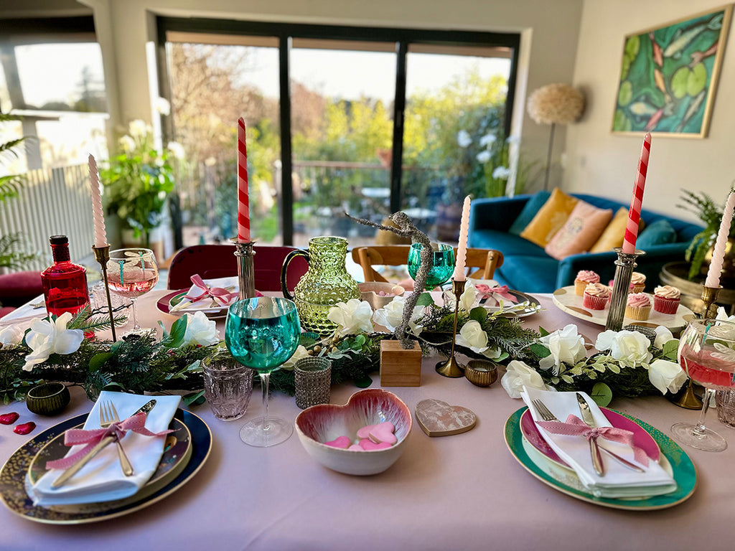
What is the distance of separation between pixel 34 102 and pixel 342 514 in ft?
11.0

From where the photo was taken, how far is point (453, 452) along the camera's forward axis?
76 centimetres

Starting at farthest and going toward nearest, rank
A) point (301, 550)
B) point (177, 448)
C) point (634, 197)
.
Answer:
point (634, 197) > point (177, 448) > point (301, 550)

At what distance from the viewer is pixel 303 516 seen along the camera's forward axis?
63 cm

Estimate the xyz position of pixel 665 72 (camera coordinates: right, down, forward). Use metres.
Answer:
(1.92, -1.31, 3.20)

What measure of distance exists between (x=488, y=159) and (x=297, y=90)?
6.14 ft

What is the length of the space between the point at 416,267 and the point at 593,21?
4.10 metres

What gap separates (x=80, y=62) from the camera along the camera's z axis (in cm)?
347

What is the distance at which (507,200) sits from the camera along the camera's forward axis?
412 cm

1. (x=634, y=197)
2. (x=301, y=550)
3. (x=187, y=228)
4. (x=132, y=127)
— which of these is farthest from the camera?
(x=187, y=228)

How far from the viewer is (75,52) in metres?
3.39

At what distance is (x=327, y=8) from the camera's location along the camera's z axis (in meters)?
4.13

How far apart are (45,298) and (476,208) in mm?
3443

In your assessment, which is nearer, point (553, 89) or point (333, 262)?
point (333, 262)

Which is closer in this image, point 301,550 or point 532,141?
point 301,550

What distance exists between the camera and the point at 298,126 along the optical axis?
15.1 ft

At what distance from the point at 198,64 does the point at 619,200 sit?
12.1 feet

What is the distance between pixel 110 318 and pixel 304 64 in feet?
13.1

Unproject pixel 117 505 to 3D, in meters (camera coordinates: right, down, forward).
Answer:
(-0.31, 0.28, 0.60)

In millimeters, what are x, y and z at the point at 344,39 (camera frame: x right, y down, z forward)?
(-201, -2108, 4418)

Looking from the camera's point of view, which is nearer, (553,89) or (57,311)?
(57,311)

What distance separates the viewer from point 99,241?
3.08 ft

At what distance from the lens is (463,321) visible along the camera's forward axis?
3.45 ft
